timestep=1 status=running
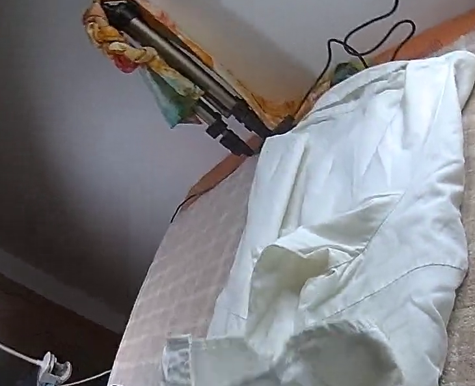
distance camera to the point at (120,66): 533 mm
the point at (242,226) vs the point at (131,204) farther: the point at (131,204)
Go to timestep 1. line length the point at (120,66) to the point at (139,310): 389 mm
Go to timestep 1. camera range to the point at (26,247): 1532 mm
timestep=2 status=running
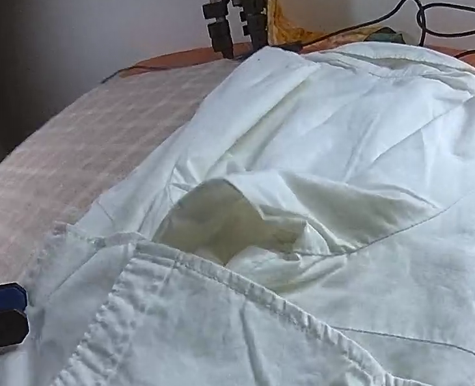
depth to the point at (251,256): 160 mm
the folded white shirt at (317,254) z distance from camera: 155 mm
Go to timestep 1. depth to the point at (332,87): 502 mm
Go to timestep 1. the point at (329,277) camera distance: 238 mm
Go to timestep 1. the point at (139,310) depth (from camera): 647 mm
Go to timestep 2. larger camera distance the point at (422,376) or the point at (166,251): the point at (166,251)
